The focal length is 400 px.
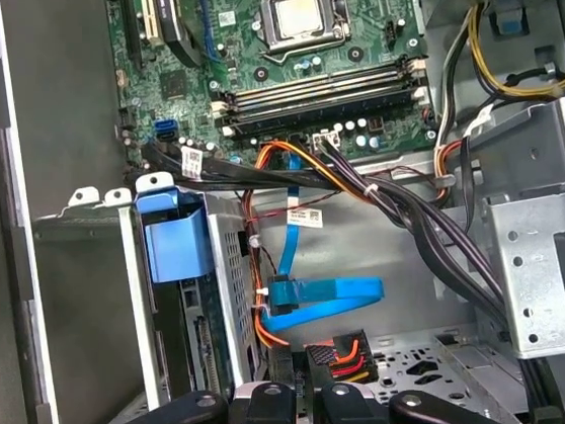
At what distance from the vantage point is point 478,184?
24.4 centimetres

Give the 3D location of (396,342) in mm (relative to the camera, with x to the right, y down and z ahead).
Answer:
(89, 103, 316)

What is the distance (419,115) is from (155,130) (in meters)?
0.21

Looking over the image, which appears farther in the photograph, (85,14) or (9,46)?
(85,14)

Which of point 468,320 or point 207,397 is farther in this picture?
point 468,320

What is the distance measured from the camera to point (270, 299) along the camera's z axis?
0.25 m

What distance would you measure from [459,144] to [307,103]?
0.11 m

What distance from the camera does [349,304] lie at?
8.19 inches

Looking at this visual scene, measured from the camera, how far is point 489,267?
0.20 metres

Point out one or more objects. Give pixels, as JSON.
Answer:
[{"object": "flat blue cable", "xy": [321, 297]}]

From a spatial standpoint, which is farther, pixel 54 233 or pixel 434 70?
pixel 434 70

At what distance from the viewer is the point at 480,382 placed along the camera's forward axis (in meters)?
0.21

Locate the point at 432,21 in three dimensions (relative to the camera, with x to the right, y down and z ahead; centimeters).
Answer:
(11.6, -14.6, 30.7)

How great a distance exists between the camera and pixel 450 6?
0.946 ft

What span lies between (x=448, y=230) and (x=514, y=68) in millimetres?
172

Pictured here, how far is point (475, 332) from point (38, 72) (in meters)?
0.34

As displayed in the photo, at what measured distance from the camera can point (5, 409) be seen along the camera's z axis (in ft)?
0.53

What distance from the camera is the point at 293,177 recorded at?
0.852 feet
